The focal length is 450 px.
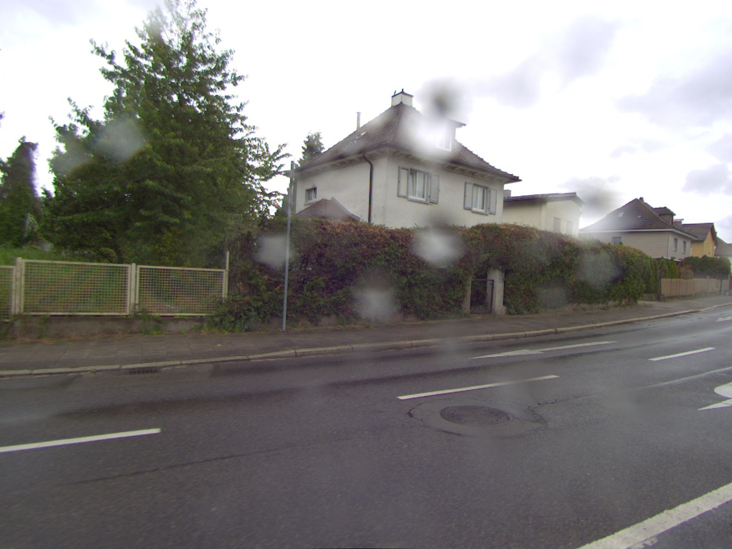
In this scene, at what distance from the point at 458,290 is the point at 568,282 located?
6.06 meters

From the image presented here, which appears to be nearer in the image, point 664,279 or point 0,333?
point 0,333

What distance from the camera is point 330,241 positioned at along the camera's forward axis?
1130 cm

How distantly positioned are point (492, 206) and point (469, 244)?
11.6 metres

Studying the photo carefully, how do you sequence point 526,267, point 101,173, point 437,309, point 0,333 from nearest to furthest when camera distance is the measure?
point 0,333 → point 101,173 → point 437,309 → point 526,267

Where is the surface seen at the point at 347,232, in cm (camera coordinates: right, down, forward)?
(-47, -102, 1140)

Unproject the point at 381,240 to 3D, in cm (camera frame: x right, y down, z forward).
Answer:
(42, -87, 1198)

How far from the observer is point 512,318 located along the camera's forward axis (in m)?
12.8

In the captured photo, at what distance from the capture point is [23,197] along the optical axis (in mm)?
27417

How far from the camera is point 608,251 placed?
60.3ft

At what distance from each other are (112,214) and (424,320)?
8.55 m

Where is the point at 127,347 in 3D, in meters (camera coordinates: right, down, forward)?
(-4.11, 1.20, 7.73)

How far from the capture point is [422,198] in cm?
2103

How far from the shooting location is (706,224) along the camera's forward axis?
215 feet

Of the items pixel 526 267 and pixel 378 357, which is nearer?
pixel 378 357

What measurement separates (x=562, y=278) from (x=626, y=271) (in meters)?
5.80

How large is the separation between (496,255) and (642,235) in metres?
42.4

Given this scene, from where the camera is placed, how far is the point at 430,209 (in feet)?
70.2

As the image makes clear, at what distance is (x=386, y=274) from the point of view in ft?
40.4

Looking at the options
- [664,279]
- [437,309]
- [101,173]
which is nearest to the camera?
[101,173]

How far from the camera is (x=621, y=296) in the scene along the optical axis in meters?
21.1

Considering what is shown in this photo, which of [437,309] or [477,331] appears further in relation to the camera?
[437,309]

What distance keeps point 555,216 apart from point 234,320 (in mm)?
33518
